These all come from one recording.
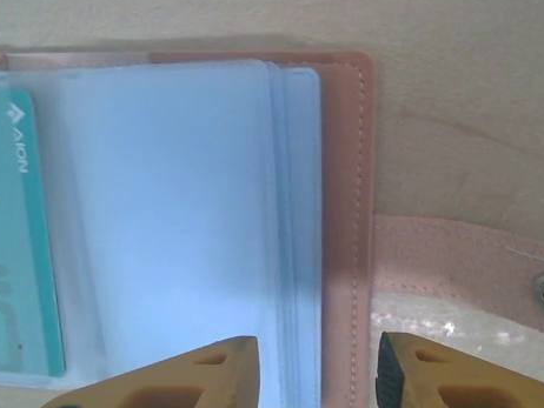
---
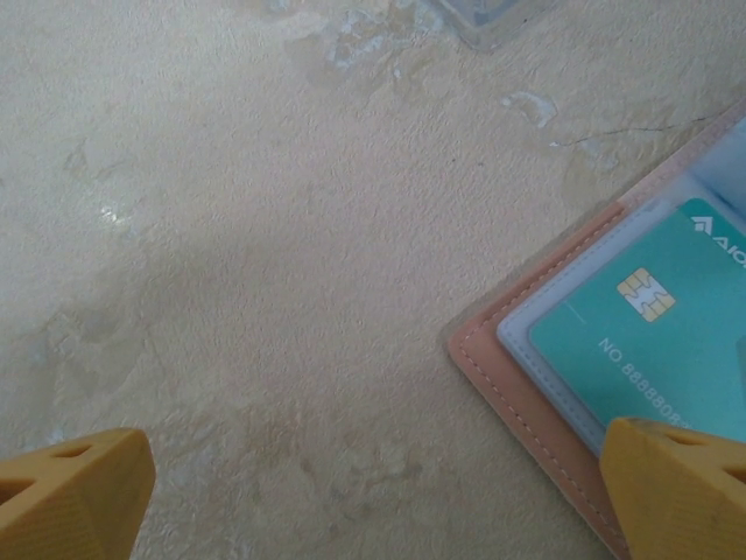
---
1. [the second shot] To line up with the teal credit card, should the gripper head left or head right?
right
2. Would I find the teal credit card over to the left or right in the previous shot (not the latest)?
left
